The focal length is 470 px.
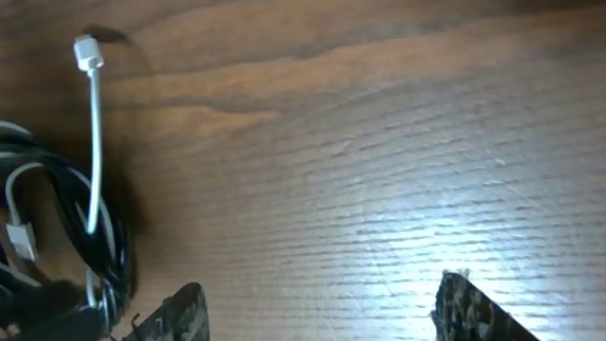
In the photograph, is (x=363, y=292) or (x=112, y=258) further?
(x=112, y=258)

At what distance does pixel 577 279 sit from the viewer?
161 millimetres

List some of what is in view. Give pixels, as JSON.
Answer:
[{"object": "white cable", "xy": [97, 130]}]

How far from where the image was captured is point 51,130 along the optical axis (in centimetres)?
25.2

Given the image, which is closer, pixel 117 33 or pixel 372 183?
pixel 372 183

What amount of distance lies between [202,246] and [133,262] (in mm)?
50

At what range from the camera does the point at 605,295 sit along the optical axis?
0.520ft

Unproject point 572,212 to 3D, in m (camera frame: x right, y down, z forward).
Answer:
(0.091, 0.014, 0.155)

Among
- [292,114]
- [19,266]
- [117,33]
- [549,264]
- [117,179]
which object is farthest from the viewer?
[19,266]

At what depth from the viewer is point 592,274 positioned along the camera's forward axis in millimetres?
158

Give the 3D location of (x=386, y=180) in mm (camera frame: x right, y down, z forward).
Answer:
(32, 4, 180)

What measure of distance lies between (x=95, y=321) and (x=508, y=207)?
18.2 centimetres

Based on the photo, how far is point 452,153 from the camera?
0.167 m

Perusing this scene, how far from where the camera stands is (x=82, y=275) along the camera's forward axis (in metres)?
0.276

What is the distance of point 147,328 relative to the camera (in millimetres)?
74

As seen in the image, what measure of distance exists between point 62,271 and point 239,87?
0.574 ft

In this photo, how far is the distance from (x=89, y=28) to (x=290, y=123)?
111 millimetres

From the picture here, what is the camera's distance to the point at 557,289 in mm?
165
